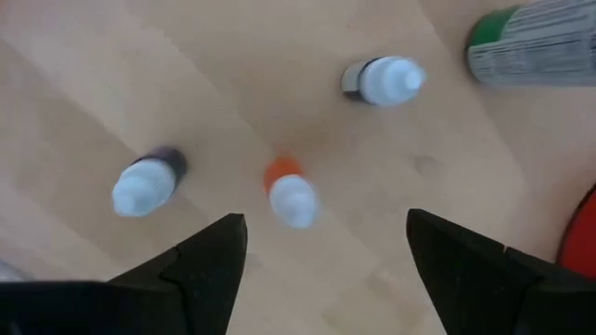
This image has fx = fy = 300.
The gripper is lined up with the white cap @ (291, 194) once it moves 1.4 cm to the left and 0.8 cm up.
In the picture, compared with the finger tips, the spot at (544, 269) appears lower.
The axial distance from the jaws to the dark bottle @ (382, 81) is 1.3 cm.
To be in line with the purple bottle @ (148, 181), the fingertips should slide 6.5 cm to the left.
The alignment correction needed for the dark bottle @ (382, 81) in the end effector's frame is 1.8 cm to the right and 4.8 cm up.
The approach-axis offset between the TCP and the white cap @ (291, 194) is 0.6 cm.
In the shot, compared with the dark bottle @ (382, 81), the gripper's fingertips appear lower.
